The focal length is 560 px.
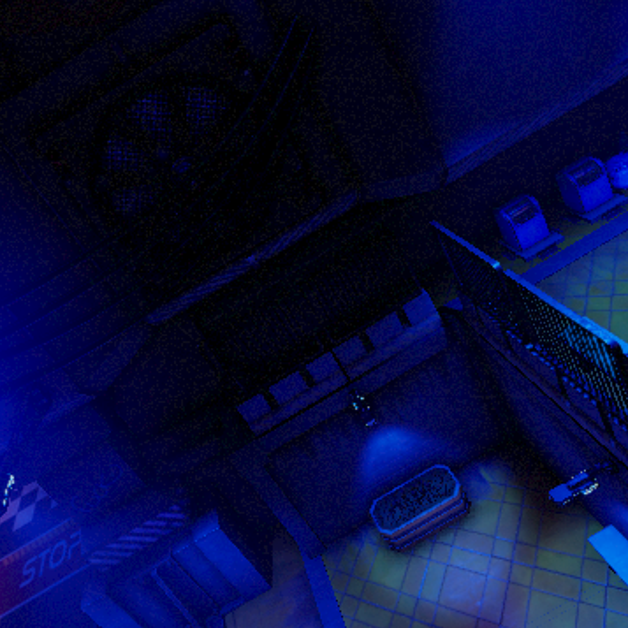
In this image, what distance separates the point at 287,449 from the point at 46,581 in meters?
11.9

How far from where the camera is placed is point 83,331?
37.5 feet

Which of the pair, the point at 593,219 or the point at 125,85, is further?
the point at 593,219

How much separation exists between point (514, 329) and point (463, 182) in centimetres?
489

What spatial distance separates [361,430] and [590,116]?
9686 millimetres

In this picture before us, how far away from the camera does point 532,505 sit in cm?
1457

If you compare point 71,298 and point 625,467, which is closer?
point 71,298

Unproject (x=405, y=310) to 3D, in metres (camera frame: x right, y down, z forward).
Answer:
(1.98, -0.18, 13.27)

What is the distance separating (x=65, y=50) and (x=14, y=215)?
3.57 m

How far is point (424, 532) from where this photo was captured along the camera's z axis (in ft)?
48.7

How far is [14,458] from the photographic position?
9.25 m

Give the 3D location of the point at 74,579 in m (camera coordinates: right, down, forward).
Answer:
(-8.11, 8.73, 19.41)

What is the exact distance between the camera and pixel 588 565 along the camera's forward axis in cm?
1322

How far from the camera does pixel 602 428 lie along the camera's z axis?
9.85 metres

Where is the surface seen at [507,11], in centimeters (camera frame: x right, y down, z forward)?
(354, -563, 1025)

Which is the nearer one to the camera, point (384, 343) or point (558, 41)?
point (558, 41)

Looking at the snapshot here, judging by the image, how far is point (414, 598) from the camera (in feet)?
46.4

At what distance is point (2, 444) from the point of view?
463 inches

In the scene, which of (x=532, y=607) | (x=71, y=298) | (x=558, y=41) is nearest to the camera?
(x=71, y=298)

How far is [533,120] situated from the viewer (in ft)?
38.4

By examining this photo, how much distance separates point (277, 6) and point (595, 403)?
8.72 m

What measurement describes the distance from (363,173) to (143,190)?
4777 millimetres

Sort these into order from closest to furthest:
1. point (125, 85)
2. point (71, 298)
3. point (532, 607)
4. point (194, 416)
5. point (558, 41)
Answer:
point (71, 298) → point (125, 85) → point (558, 41) → point (532, 607) → point (194, 416)
